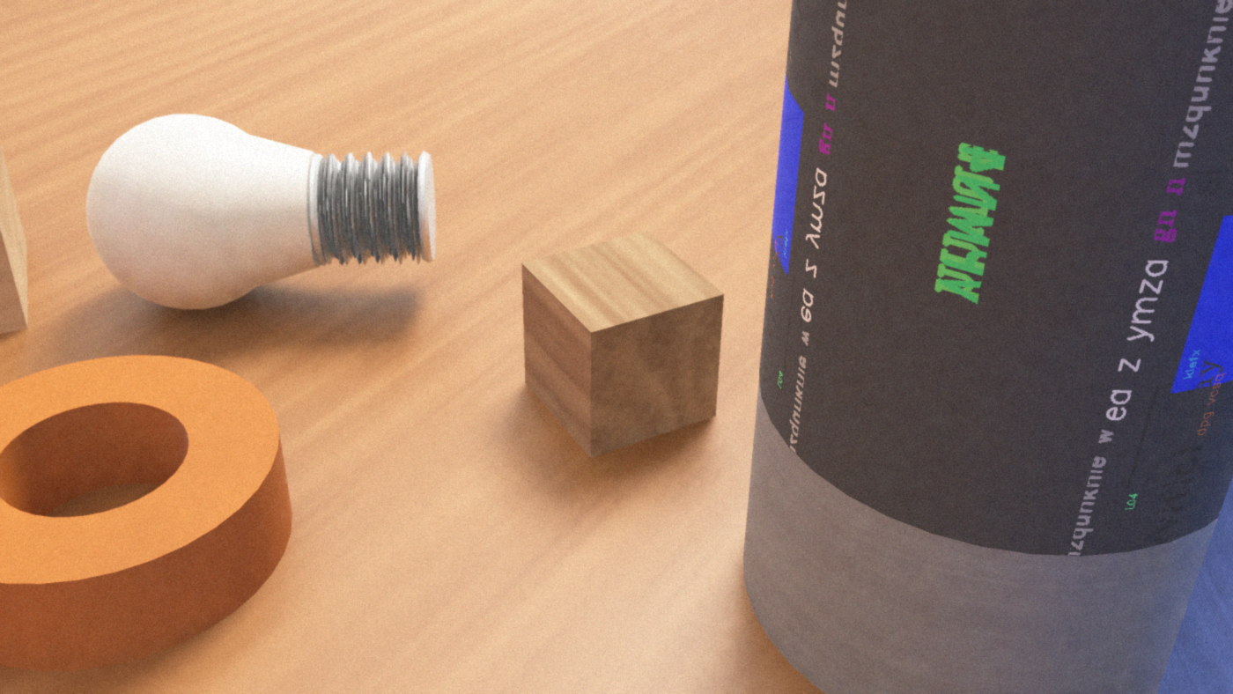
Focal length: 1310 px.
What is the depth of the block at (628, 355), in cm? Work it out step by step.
Real size ≈ 4.1 cm
Edges: (599, 242), (649, 437)
Size in the image = √((649 - 599)² + (437 - 242)²) = 201 px
Depth = focal length · real size / size in the image = 1310 · 4.1 / 201 = 26.7 cm
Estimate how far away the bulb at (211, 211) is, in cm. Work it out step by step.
Real size ≈ 7.3 cm
Edges: (86, 211), (434, 211)
Size in the image = 434 - 86 = 348 px
Depth = focal length · real size / size in the image = 1310 · 7.3 / 348 = 27.5 cm
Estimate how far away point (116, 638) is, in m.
0.209
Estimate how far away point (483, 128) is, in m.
0.389
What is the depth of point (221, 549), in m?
0.214
